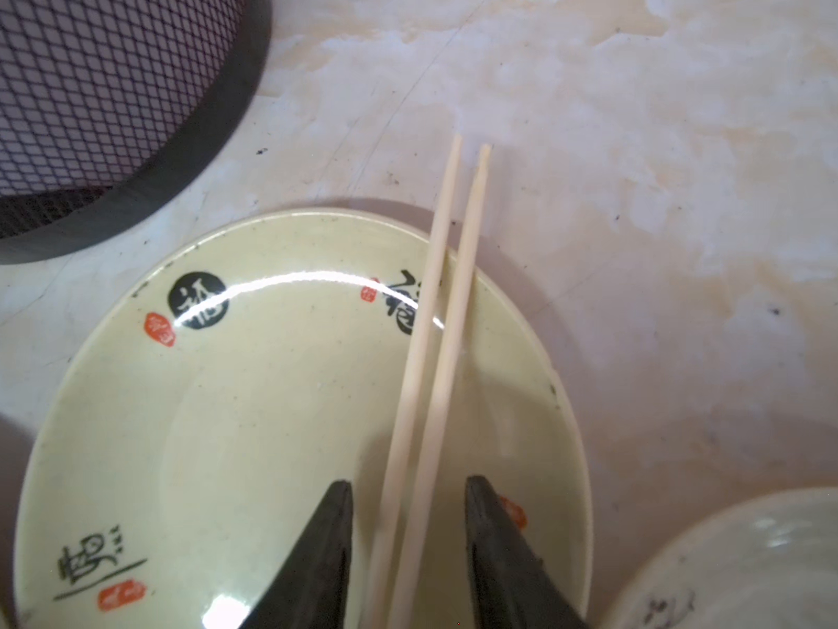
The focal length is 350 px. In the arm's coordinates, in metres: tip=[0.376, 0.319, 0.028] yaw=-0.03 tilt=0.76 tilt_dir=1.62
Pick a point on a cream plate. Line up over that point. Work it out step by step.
Cream plate: pixel (228, 398)
Spot straight below the gripper: (408, 505)
Error right in the image ≈ -0.061 m
Error up in the image ≈ 0.028 m
Image right, in the arm's axes = (cos(yaw), sin(yaw)) = (cos(-0.03), sin(-0.03)) = (1.000, -0.030)
Image up, in the arm's axes = (-sin(yaw), cos(yaw)) = (0.030, 1.000)
Move = error right × image right + error up × image up = -0.061 × (1.000, -0.030) + 0.028 × (0.030, 1.000) = (-0.060, 0.030) m
New position = tip + move = (0.376, 0.319) + (-0.060, 0.030) = (0.316, 0.349) m
Distance to move = √((-0.060)² + 0.030²) = 0.067 m
Lined up before the move (within 0.02 m)? 0.067 ≥ 0.02, so no
